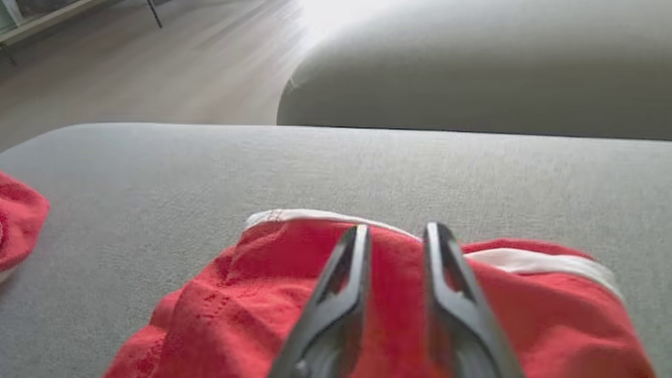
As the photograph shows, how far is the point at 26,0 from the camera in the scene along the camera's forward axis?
7.286ft

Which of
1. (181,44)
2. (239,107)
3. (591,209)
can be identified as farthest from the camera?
(181,44)

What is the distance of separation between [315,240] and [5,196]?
216 millimetres

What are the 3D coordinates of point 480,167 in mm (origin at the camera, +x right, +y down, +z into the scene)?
(85, -13, 257)

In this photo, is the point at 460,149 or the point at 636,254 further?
the point at 460,149

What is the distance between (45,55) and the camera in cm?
225.4

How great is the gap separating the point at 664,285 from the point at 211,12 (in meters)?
2.410

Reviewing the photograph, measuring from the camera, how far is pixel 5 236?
25.8 centimetres

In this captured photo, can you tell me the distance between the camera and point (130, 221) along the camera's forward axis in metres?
0.292

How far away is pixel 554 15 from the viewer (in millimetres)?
470

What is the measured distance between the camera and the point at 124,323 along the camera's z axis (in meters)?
0.220

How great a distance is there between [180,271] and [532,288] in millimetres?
180

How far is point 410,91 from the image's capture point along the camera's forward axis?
0.485 m

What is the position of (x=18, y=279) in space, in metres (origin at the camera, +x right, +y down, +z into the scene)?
(-0.178, 0.051, 0.270)

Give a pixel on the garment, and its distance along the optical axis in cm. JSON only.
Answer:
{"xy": [552, 345], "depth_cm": 11.5}

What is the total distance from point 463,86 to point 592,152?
229 mm

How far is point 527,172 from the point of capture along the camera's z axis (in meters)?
0.244

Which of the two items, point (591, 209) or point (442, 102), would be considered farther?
point (442, 102)
